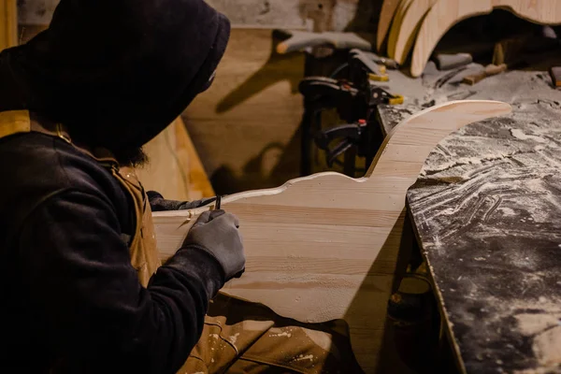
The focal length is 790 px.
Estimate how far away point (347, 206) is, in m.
1.347
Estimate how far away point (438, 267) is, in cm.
118.4
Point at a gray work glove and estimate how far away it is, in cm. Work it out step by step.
Pixel: (219, 240)
Opposite edges: (201, 214), (241, 273)
Size in pixels = sqrt((241 - 201)^2 + (273 - 214)^2) = 71 px
Physical size ≈ 11.5 cm
Distance = focal length * physical size / size in pixels = 790 * 11.5 / 71 = 128.0 cm
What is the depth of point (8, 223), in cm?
109.6
